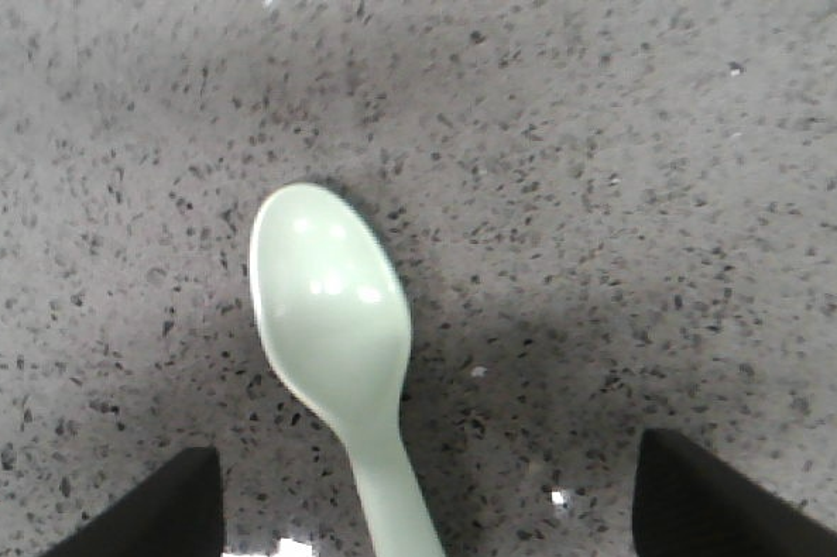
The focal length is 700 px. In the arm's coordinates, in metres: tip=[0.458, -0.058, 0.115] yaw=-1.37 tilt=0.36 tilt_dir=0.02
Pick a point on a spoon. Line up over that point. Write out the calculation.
Spoon: at (330, 303)
Where the gripper would land: (408, 429)
Offset right in the picture ~ -0.020 m
Offset up in the picture ~ 0.029 m
Picture right, in the arm's axes = (cos(yaw), sin(yaw)) = (cos(-1.37), sin(-1.37)) = (0.199, -0.980)
Picture up, in the arm's axes = (-sin(yaw), cos(yaw)) = (0.980, 0.199)
Move = offset right * picture right + offset up * picture up = -0.020 * (0.199, -0.980) + 0.029 * (0.980, 0.199) = (0.024, 0.025) m
New position = tip + move = (0.458, -0.058) + (0.024, 0.025) = (0.482, -0.033) m
Length of the move = sqrt(0.024**2 + 0.025**2) = 0.035 m
Lined up already (within 0.02 m)? 0.035 >= 0.02, so no
